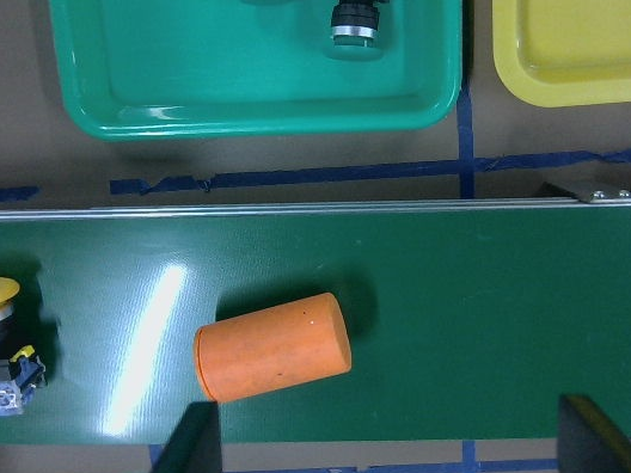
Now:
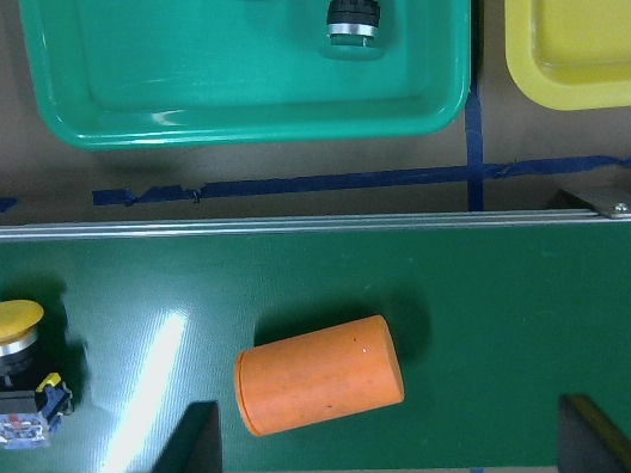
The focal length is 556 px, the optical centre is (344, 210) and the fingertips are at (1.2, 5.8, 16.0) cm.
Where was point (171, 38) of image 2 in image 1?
[187, 39]
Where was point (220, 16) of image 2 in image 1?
[233, 19]
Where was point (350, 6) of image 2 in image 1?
[352, 10]
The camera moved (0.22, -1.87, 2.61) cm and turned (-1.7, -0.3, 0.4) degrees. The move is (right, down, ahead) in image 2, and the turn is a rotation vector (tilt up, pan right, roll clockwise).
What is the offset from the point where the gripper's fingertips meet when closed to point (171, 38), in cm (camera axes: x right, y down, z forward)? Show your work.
In image 1: (187, 39)
Lens distortion: small
With the camera's turn undone = (187, 39) rotated by (1.7, 0.3, -0.4) degrees = (187, 22)
Disparity in x = 187 - 171 = 16 px
Pixels from centre = 187 - 344 = -157 px
Depth = (focal length * move right - pixels from centre * move ahead) / disparity = (556 * 0.22 - (-157) * 2.61) / 16 = (122.32 - (-409.77)) / 16 = 532.09 / 16 = 33.3 cm
Right of the camera = (x - centre x) * depth / focal length = (171 - 344) * 33.3 / 556 = -10.4 cm
Down from the camera = (y - centre y) * depth / focal length = (38 - 210) * 33.3 / 556 = -10.3 cm
Offset = (right, down, depth) - fingertips = (-10.4, -10.3, 33.3) - (1.2, 5.8, 16.0) = (-11.6, -16.1, 17.3) cm
Would the fingertips close on that exact spot? no
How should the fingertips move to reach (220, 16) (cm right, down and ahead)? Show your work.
In image 1: (233, 19)
Lens distortion: small
With the camera's turn undone = (233, 19) rotated by (1.7, 0.3, -0.4) degrees = (233, 1)
Disparity in y = 1 - 16 = -15 px
Pixels from centre = 1 - 210 = -209 px
Depth = (focal length * move down - pixels from centre * move ahead) / disparity = (556 * (-1.87) - (-209) * 2.61) / (-15) = (-1039.72 - (-545.49)) / (-15) = -494.23 / (-15) = 32.9 cm
Right of the camera = (x - centre x) * depth / focal length = (220 - 344) * 32.9 / 556 = -7.3 cm
Down from the camera = (y - centre y) * depth / focal length = (16 - 210) * 32.9 / 556 = -11.5 cm
Offset = (right, down, depth) - fingertips = (-7.3, -11.5, 32.9) - (1.2, 5.8, 16.0) = (-8.5, -17.3, 16.9) cm
Would the fingertips close on that exact spot? no
